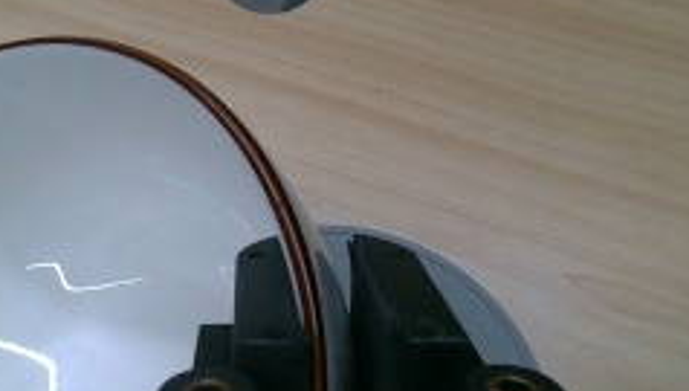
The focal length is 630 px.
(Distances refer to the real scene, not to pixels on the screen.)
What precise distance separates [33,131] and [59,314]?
56 mm

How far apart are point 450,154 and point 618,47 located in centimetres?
10.0

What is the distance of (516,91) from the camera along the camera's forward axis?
29.9 cm

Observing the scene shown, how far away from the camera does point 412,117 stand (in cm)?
28.9

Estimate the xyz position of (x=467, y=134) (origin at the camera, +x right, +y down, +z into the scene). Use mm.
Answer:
(53, -26, 288)

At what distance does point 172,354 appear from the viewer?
16.2 cm

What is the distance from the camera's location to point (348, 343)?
9.2 cm

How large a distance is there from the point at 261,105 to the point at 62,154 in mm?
151

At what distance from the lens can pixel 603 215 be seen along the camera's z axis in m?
0.276

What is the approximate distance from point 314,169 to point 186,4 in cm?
11.0

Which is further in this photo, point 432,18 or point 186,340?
point 432,18

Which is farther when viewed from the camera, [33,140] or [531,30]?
[531,30]

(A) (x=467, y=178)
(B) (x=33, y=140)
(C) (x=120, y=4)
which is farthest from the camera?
(C) (x=120, y=4)

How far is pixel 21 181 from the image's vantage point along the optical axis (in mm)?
147

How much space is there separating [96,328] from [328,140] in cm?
14.5

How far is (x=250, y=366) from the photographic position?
7.3 centimetres

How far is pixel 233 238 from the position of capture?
0.151m

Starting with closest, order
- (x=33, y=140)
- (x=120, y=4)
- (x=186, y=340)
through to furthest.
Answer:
(x=33, y=140) < (x=186, y=340) < (x=120, y=4)

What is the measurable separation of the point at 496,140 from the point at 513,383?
0.734ft

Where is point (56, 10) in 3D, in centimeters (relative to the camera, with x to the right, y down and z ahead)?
(-14.2, -9.2, 30.2)

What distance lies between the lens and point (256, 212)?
5.55 inches

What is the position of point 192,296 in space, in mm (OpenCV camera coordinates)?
(-40, 27, 161)

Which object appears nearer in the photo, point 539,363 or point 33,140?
point 33,140
